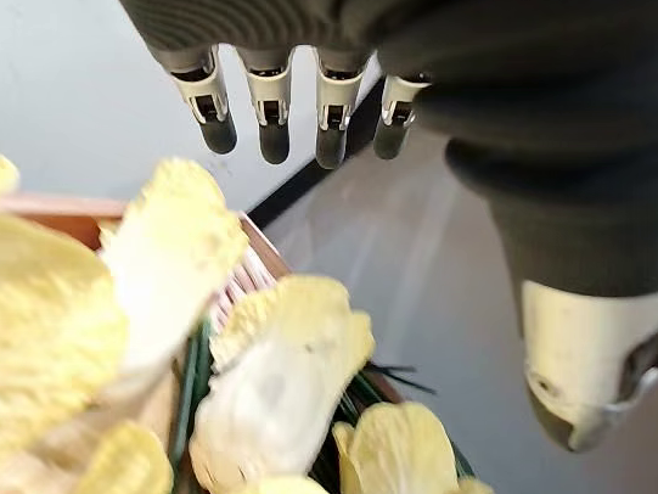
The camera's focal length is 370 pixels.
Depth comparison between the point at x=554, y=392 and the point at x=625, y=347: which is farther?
The point at x=554, y=392
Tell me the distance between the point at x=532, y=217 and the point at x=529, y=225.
0.4 centimetres
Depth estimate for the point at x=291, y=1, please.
6.9 centimetres
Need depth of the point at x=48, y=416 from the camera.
9.8 centimetres
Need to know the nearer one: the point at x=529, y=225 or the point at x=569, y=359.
The point at x=529, y=225
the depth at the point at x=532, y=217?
8.1 centimetres
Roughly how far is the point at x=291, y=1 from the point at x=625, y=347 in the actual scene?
12.5 centimetres
